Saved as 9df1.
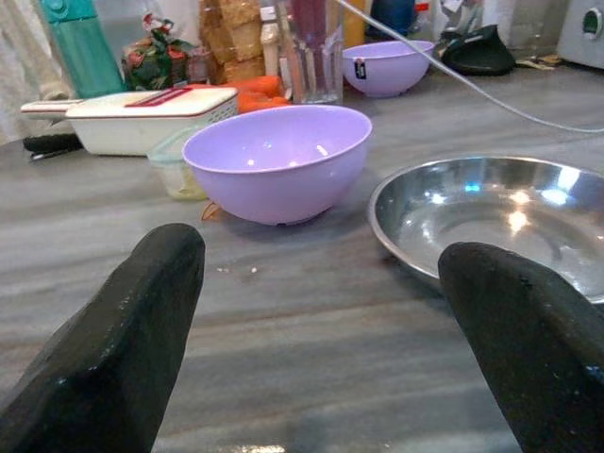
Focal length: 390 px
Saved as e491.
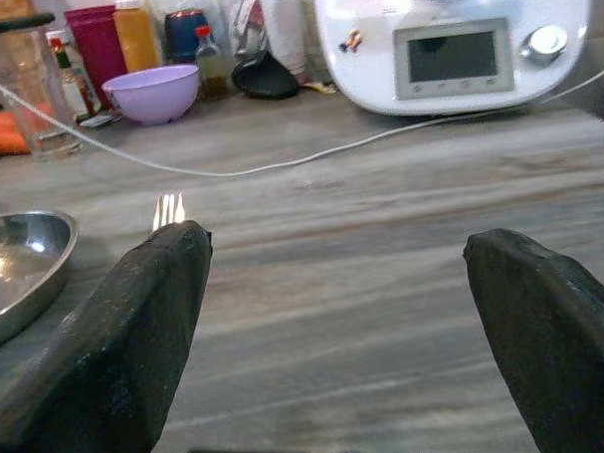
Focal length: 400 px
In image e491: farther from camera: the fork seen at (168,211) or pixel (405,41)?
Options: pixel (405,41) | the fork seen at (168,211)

pixel (405,41)

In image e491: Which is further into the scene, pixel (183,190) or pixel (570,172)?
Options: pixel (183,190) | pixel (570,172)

pixel (183,190)

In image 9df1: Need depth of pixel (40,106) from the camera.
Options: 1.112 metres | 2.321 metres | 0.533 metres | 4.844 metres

0.533 metres

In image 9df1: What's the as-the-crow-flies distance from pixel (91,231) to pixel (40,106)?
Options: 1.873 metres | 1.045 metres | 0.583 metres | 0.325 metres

0.325 metres

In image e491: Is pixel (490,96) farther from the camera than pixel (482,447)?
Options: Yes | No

Yes

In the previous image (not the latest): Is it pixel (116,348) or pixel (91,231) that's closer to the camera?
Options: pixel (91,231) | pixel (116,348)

pixel (116,348)

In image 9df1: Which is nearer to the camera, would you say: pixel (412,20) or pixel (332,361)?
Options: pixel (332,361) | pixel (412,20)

pixel (332,361)

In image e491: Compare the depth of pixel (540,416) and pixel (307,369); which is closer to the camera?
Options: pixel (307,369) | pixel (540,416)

pixel (540,416)

